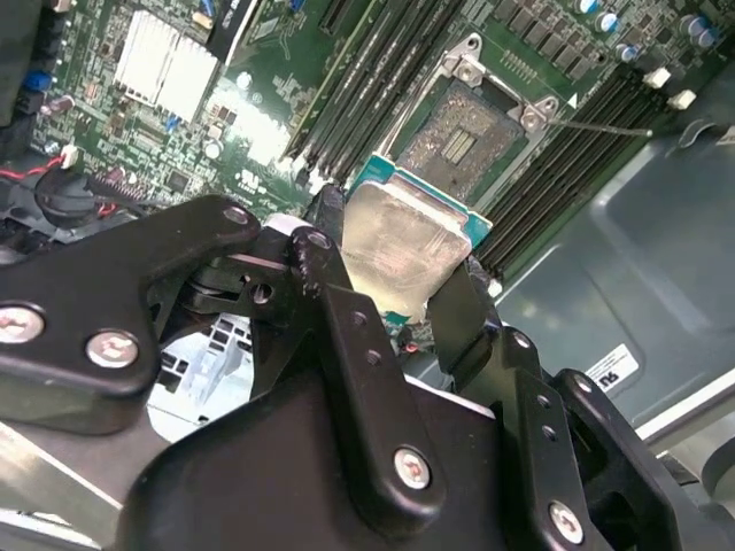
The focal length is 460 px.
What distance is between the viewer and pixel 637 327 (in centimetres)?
21.3

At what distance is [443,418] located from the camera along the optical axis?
8.4 cm

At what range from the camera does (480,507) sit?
7.0cm

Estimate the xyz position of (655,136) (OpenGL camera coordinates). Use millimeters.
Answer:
(167, 79, -259)

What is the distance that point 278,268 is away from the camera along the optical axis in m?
0.105

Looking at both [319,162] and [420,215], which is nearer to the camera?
[420,215]

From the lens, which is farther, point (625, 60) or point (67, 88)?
point (67, 88)

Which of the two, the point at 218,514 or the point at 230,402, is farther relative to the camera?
the point at 230,402

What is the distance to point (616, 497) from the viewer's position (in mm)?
91

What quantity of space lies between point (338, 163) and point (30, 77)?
17.1cm

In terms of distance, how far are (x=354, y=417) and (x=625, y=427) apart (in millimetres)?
72

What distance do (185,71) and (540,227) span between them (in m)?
0.228

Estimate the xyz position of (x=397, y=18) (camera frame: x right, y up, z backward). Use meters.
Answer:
(0.017, 0.129, -0.230)

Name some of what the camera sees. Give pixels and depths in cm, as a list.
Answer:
- bare socket (461,140): 26.2 cm
- cpu (403,247): 14.5 cm

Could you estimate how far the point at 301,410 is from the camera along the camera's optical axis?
70 millimetres

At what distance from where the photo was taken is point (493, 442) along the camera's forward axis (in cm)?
8.5

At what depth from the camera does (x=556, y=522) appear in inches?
2.57

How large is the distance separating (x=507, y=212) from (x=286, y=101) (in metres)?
0.150
